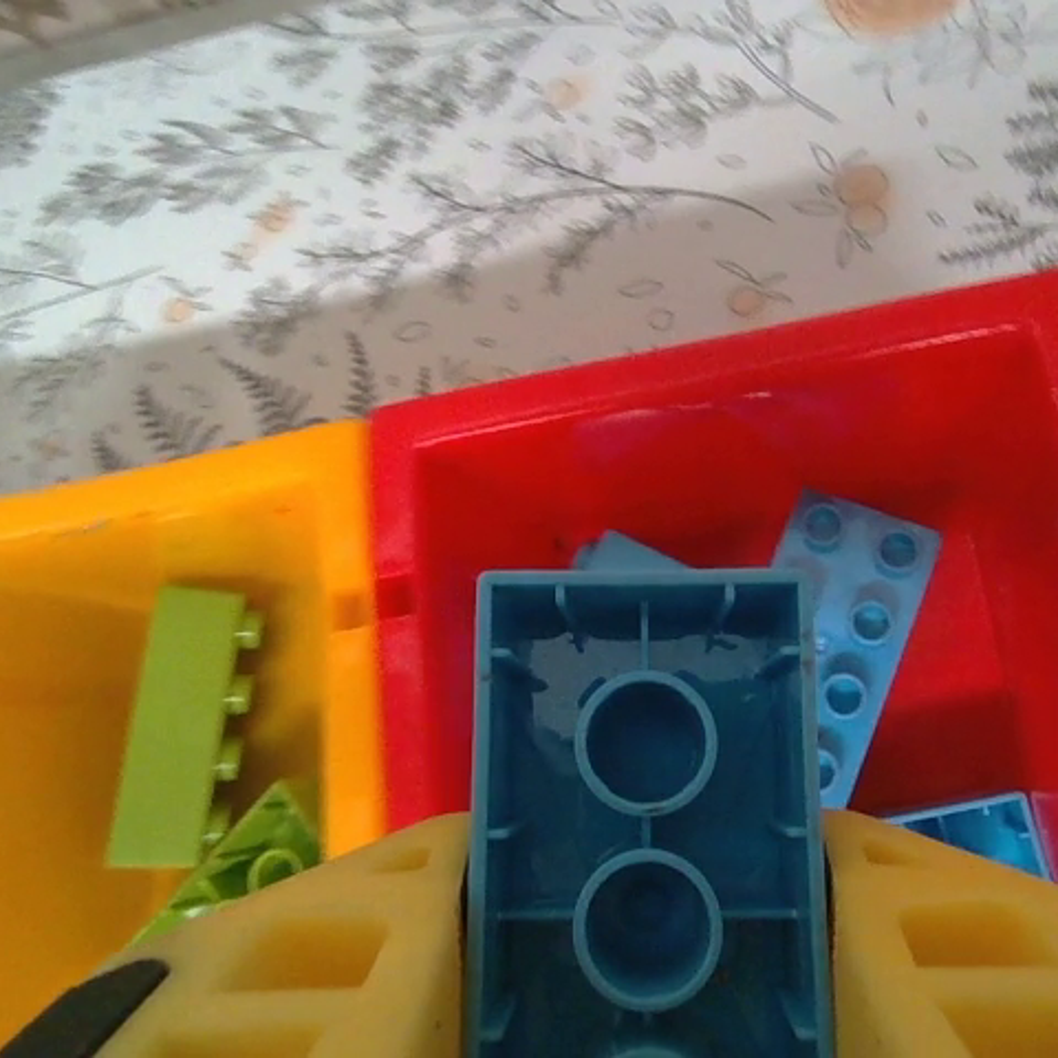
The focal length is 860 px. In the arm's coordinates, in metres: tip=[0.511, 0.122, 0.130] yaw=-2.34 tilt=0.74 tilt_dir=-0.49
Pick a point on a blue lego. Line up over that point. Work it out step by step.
Blue lego: pixel (649, 902)
Spot straight below the gripper: (643, 856)
Error right in the image ~ 0.004 m
Error up in the image ~ -0.003 m
Image right, in the arm's axes = (cos(yaw), sin(yaw)) = (cos(-2.34), sin(-2.34)) = (-0.696, -0.718)
Image up, in the arm's axes = (-sin(yaw), cos(yaw)) = (0.718, -0.696)
Move = error right * image right + error up * image up = 0.004 * (-0.696, -0.718) + (-0.003) * (0.718, -0.696) = (-0.005, -0.001) m
Goal = tip + move = (0.511, 0.122) + (-0.005, -0.001) = (0.506, 0.121) m
Length of the move = sqrt((-0.005)**2 + (-0.001)**2) = 0.005 m
Lined up before moving (within 0.02 m)? 0.005 < 0.02, so yes
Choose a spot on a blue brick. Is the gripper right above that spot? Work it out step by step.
Blue brick: pixel (862, 560)
Spot straight below the gripper: (643, 856)
Error right in the image ~ 0.028 m
Error up in the image ~ 0.050 m
Image right, in the arm's axes = (cos(yaw), sin(yaw)) = (cos(-2.34), sin(-2.34)) = (-0.696, -0.718)
Image up, in the arm's axes = (-sin(yaw), cos(yaw)) = (0.718, -0.696)
Move = error right * image right + error up * image up = 0.028 * (-0.696, -0.718) + 0.050 * (0.718, -0.696) = (0.016, -0.055) m
Goal = tip + move = (0.511, 0.122) + (0.016, -0.055) = (0.527, 0.067) m
Length of the move = sqrt(0.016**2 + (-0.055)**2) = 0.057 m
Lined up (within 0.02 m)? 0.057 >= 0.02, so no
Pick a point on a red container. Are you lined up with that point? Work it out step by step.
Red container: pixel (962, 413)
Spot straight below the gripper: (643, 856)
Error right in the image ~ 0.047 m
Error up in the image ~ 0.069 m
Image right, in the arm's axes = (cos(yaw), sin(yaw)) = (cos(-2.34), sin(-2.34)) = (-0.696, -0.718)
Image up, in the arm's axes = (-sin(yaw), cos(yaw)) = (0.718, -0.696)
Move = error right * image right + error up * image up = 0.047 * (-0.696, -0.718) + 0.069 * (0.718, -0.696) = (0.017, -0.082) m
Goal = tip + move = (0.511, 0.122) + (0.017, -0.082) = (0.528, 0.040) m
Length of the move = sqrt(0.017**2 + (-0.082)**2) = 0.084 m
Lined up (within 0.02 m)? 0.084 >= 0.02, so no
